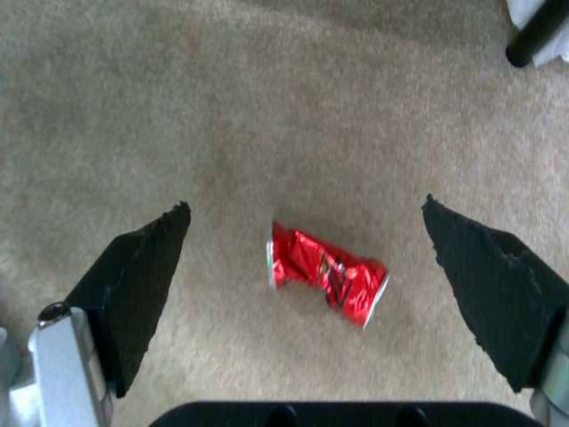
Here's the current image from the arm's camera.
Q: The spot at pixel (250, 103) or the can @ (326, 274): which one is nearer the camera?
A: the can @ (326, 274)
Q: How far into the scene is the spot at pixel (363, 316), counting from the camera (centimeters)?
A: approx. 28.1 centimeters
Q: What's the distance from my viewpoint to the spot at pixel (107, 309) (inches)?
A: approx. 2.8 inches
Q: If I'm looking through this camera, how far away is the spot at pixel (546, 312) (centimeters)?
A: approx. 7.0 centimeters
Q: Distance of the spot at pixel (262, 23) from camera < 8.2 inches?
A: no
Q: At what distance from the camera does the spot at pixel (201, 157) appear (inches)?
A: approx. 13.9 inches
